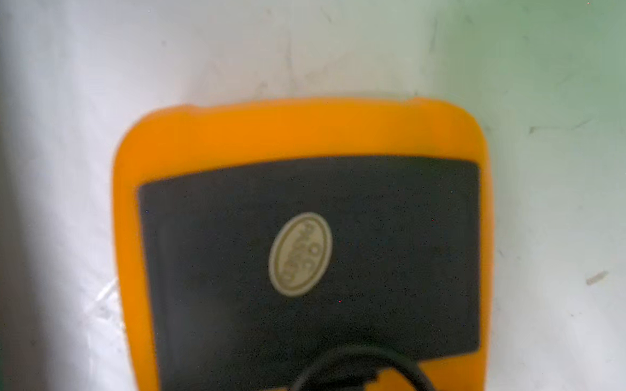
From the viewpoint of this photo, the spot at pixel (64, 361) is 4 inches away.
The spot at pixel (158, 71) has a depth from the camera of 3 inches.
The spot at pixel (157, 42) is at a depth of 3 inches.
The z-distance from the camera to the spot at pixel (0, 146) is 3 inches.
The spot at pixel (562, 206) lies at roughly 4 inches from the camera.
